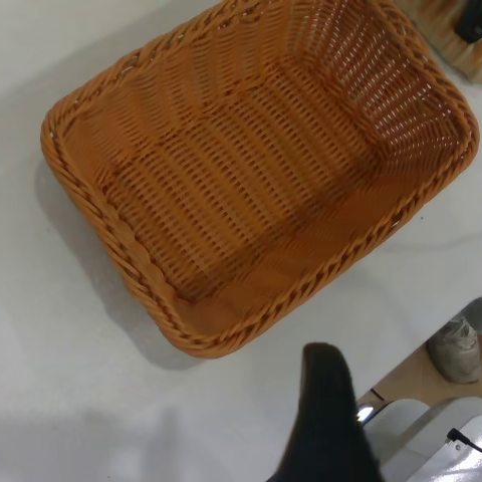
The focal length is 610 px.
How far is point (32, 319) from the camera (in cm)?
45.6
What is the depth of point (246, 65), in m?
0.514
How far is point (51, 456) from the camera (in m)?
0.437
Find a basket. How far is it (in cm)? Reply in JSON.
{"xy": [258, 146], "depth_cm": 52.0}
